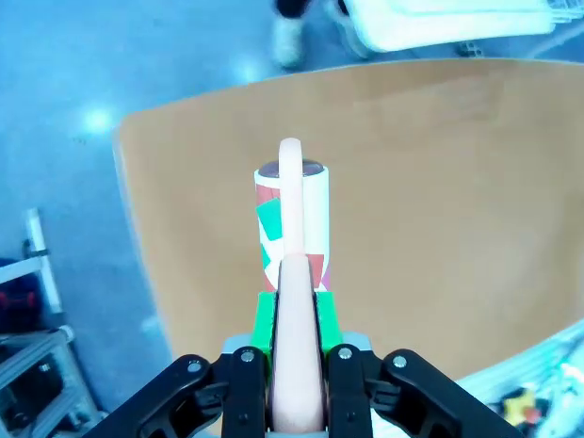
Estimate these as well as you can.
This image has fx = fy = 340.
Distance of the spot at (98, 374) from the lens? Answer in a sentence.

The camera sees the spot at (98, 374) at a depth of 133.3cm.

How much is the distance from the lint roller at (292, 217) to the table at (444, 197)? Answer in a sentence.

The Euclidean distance from the lint roller at (292, 217) to the table at (444, 197) measures 46.3cm.

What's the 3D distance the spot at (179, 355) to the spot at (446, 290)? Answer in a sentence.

The Euclidean distance from the spot at (179, 355) to the spot at (446, 290) measures 47.2cm.

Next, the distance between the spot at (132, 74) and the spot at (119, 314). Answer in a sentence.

The spot at (132, 74) and the spot at (119, 314) sit about 103.2cm from each other.

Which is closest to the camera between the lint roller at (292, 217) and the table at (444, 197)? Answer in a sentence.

Comparing the lint roller at (292, 217) and the table at (444, 197), the smaller distance from the camera belongs to the lint roller.

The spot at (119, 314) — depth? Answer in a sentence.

The spot at (119, 314) has a depth from the camera of 132.4cm.

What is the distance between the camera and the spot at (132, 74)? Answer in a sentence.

The distance between the camera and the spot at (132, 74) comes out to 125.1cm.

